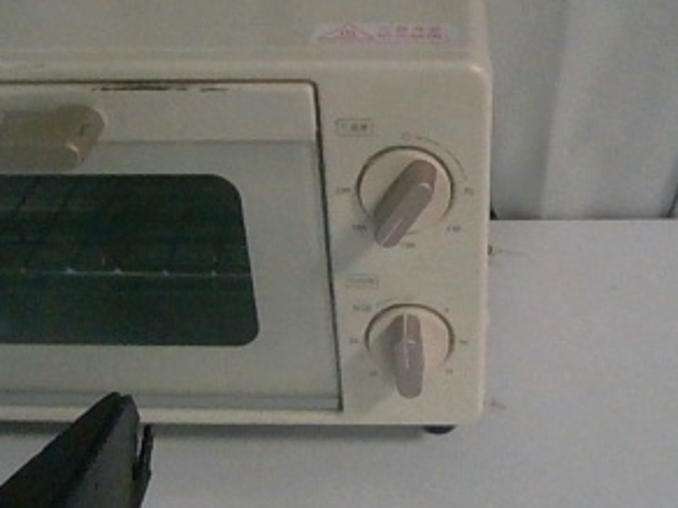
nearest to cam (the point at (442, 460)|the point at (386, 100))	point at (386, 100)
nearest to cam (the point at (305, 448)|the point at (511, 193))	point at (305, 448)
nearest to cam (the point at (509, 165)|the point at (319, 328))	point at (319, 328)
